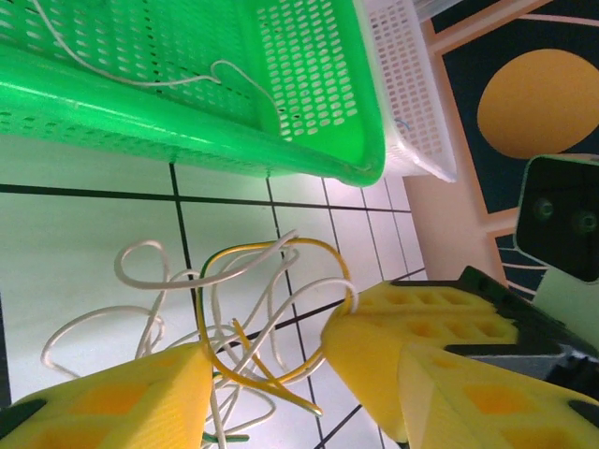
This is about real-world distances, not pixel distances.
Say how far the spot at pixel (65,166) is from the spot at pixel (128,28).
10.7 cm

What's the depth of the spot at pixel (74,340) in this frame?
17.0 cm

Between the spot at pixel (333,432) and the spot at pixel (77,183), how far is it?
27.3 cm

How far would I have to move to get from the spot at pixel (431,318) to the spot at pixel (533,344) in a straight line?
3.1 cm

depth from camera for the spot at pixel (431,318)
12.7 cm

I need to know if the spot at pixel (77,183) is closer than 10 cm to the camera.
No

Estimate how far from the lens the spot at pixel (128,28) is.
23.3 cm

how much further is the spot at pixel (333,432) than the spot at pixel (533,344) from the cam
19.6 cm

